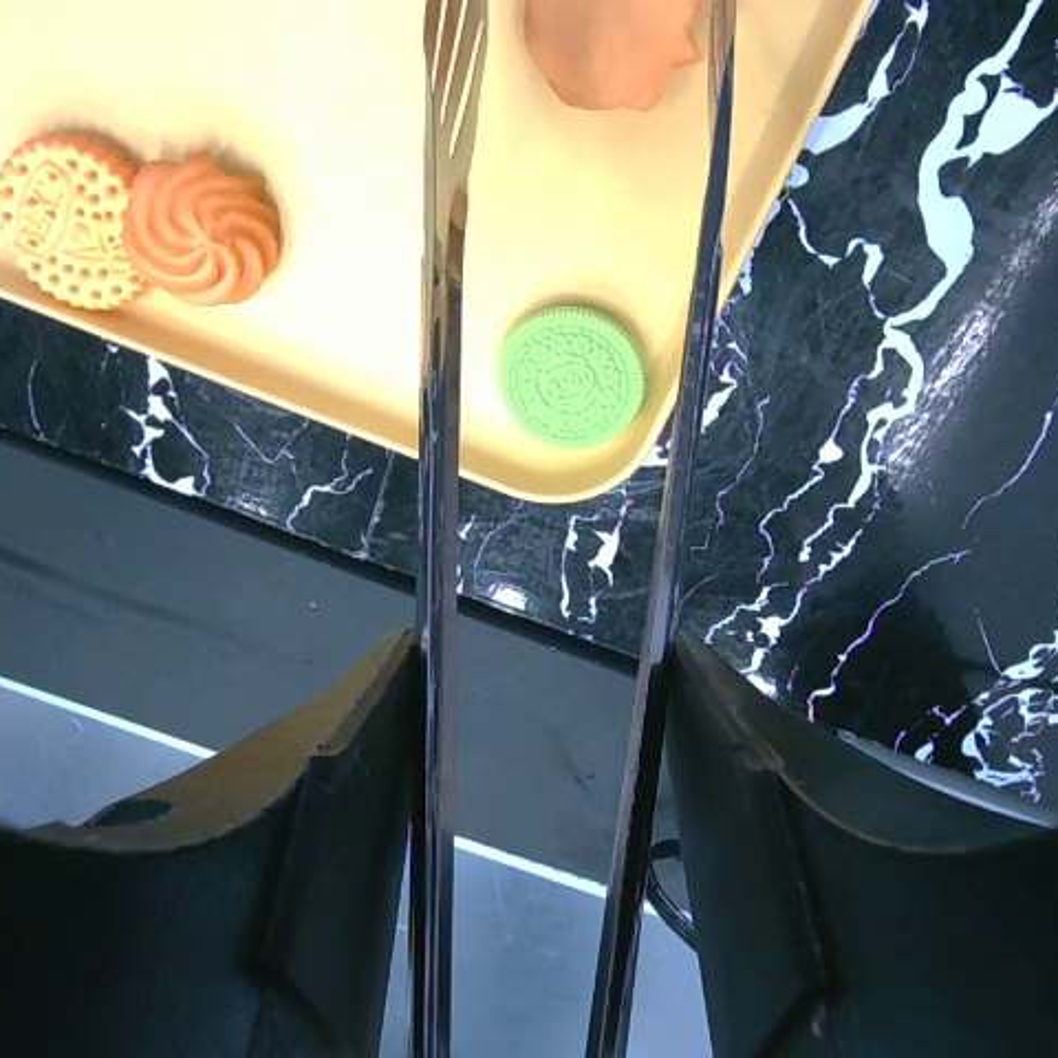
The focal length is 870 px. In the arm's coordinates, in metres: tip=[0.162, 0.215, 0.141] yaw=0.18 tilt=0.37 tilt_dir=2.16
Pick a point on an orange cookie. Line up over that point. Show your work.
Orange cookie: at (65, 186)
Going straight down, the gripper lands at: (608, 396)
Offset right in the picture ≈ -0.152 m
Offset up in the picture ≈ 0.058 m
Picture right, in the arm's axes = (cos(yaw), sin(yaw)) = (cos(0.18), sin(0.18)) = (0.984, 0.179)
Picture up, in the arm's axes = (-sin(yaw), cos(yaw)) = (-0.179, 0.984)
Move = offset right × picture right + offset up × picture up = -0.152 × (0.984, 0.179) + 0.058 × (-0.179, 0.984) = (-0.160, 0.030) m
New position = tip + move = (0.162, 0.215) + (-0.160, 0.030) = (0.002, 0.245) m
Length of the move = √((-0.160)² + 0.030²) = 0.163 m
Lined up before the move (within 0.02 m)? 0.163 ≥ 0.02, so no
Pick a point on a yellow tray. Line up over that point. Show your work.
Yellow tray: at (305, 89)
Going straight down, the gripper lands at: (608, 396)
Offset right in the picture ≈ -0.083 m
Offset up in the picture ≈ 0.081 m
Picture right, in the arm's axes = (cos(yaw), sin(yaw)) = (cos(0.18), sin(0.18)) = (0.984, 0.179)
Picture up, in the arm's axes = (-sin(yaw), cos(yaw)) = (-0.179, 0.984)
Move = offset right × picture right + offset up × picture up = -0.083 × (0.984, 0.179) + 0.081 × (-0.179, 0.984) = (-0.096, 0.065) m
New position = tip + move = (0.162, 0.215) + (-0.096, 0.065) = (0.066, 0.280) m
Length of the move = √((-0.096)² + 0.065²) = 0.116 m
Lined up before the move (within 0.02 m)? 0.116 ≥ 0.02, so no
